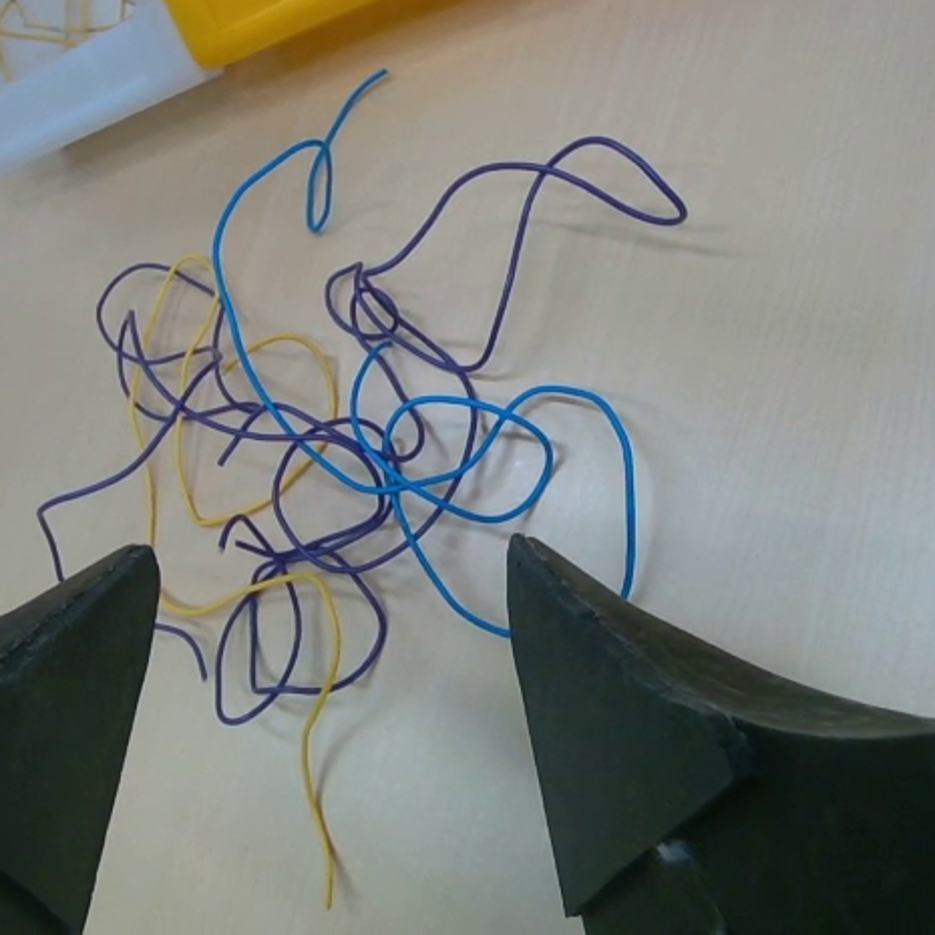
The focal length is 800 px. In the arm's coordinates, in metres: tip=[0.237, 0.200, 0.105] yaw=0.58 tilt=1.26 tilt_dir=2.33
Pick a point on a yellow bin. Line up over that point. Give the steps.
Yellow bin: at (230, 15)
Going straight down, the gripper lands at: (489, 613)
Gap right in the image: about -0.059 m
Gap up in the image: about 0.199 m
Image right, in the arm's axes = (cos(yaw), sin(yaw)) = (cos(0.58), sin(0.58)) = (0.836, 0.548)
Image up, in the arm's axes = (-sin(yaw), cos(yaw)) = (-0.548, 0.836)
Move = gap right * image right + gap up * image up = -0.059 * (0.836, 0.548) + 0.199 * (-0.548, 0.836) = (-0.158, 0.134) m
New position = tip + move = (0.237, 0.200) + (-0.158, 0.134) = (0.079, 0.334) m
Distance to move = sqrt((-0.158)^2 + 0.134^2) = 0.207 m
Already lined up (within 0.02 m)? 0.207 >= 0.02, so no
